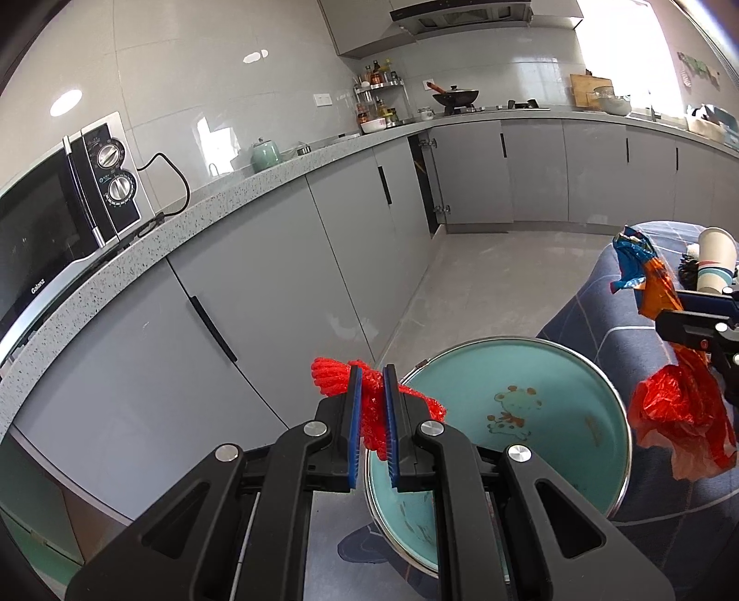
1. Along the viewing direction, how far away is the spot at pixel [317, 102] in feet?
5 feet
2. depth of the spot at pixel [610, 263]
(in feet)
1 foot
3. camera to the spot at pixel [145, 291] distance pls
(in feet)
1 foot
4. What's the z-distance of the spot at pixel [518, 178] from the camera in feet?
5 feet
